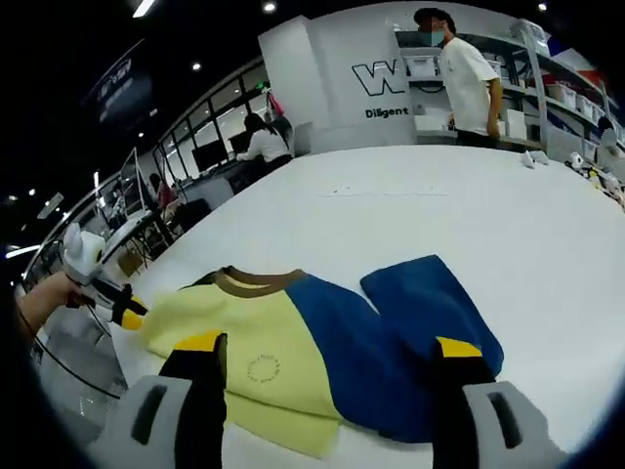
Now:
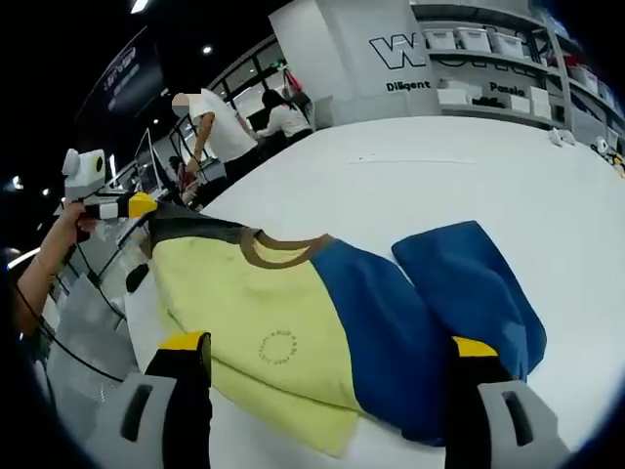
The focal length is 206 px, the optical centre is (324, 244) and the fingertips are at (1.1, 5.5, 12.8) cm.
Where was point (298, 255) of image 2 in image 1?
[274, 288]
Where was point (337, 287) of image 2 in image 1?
[311, 315]
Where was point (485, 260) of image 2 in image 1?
[444, 290]
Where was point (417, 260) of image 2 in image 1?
[382, 292]
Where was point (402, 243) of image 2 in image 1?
[369, 277]
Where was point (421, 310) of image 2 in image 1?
[387, 334]
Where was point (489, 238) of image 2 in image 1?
[449, 271]
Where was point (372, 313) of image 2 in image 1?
[343, 337]
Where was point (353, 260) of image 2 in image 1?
[324, 292]
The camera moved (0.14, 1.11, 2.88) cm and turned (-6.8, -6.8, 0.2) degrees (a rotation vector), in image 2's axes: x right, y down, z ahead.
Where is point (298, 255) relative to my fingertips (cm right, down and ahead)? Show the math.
In image 1: (274, 288)
Lens distortion: small
With the camera's turn undone = (274, 288) rotated by (6.8, 6.8, -0.2) degrees = (300, 262)
Parallax in y = 262 - 255 = 7 px, too small to triangulate
Depth ~ 23.6 cm
Right of the camera = (x - centre x) * depth / focal length = (298 - 324) * 23.6 / 206 = -3.0 cm
Down from the camera = (y - centre y) * depth / focal length = (255 - 244) * 23.6 / 206 = 1.3 cm
Offset = (right, down, depth) - fingertips = (-3.0, 1.3, 23.6) - (1.1, 5.5, 12.8) = (-4.1, -4.2, 10.8) cm
Would the fingertips close on that exact spot? no
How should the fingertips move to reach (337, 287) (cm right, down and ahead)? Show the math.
In image 1: (311, 315)
Lens distortion: small
With the camera's turn undone = (311, 315) rotated by (6.8, 6.8, -0.2) degrees = (336, 289)
Parallax in y = 289 - 287 = 2 px, too small to triangulate
Depth ~ 18.1 cm
Right of the camera = (x - centre x) * depth / focal length = (337 - 324) * 18.1 / 206 = 1.1 cm
Down from the camera = (y - centre y) * depth / focal length = (287 - 244) * 18.1 / 206 = 3.8 cm
Offset = (right, down, depth) - fingertips = (1.1, 3.8, 18.1) - (1.1, 5.5, 12.8) = (0.0, -1.7, 5.3) cm
Would the fingertips close on that exact spot? no
